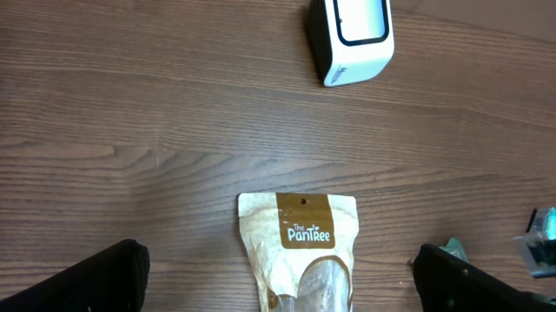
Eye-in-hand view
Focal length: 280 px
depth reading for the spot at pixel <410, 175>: 399 mm
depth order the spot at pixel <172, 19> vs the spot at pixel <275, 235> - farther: the spot at pixel <172, 19>
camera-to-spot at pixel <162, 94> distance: 336 mm
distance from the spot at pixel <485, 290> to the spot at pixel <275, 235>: 250 mm
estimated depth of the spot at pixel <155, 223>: 309 mm
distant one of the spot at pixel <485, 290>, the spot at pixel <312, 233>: the spot at pixel <312, 233>
